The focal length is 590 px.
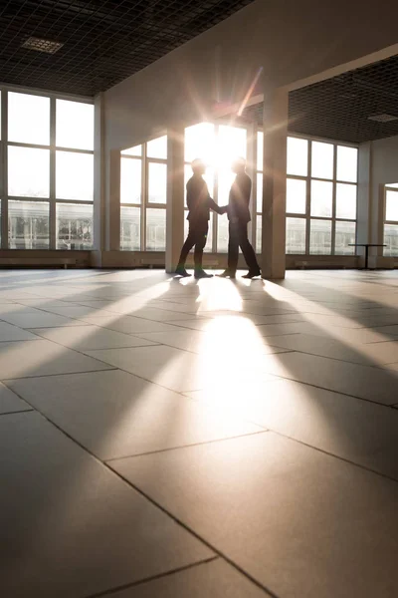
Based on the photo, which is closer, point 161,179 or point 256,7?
point 256,7

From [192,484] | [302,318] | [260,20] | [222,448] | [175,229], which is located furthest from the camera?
[175,229]

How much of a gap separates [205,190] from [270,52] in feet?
8.32

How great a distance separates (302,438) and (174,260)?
12.2 meters

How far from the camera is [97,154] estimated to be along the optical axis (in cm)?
1684

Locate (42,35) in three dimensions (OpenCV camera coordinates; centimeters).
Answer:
(-319, -535, 1206)

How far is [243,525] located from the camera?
102cm

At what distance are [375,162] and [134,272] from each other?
40.0ft

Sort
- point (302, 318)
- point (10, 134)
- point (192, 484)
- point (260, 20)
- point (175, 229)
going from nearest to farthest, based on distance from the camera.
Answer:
point (192, 484), point (302, 318), point (260, 20), point (175, 229), point (10, 134)

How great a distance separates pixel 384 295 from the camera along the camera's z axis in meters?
7.19

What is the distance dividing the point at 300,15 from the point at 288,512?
9480mm

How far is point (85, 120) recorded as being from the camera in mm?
17109

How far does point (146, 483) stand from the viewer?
121 cm

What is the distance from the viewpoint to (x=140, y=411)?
1.76m

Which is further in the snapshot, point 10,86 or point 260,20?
point 10,86

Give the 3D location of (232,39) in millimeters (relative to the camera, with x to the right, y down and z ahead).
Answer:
(602, -4682, 10719)

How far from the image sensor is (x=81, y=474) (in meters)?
1.24

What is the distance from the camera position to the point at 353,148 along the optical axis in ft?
73.4

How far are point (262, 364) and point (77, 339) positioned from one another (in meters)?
1.11

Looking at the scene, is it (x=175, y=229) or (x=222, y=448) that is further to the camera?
(x=175, y=229)

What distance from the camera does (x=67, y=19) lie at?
36.7 ft

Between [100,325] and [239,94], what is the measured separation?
808cm

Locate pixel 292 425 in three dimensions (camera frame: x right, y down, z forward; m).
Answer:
(0.26, 0.35, 1.64)
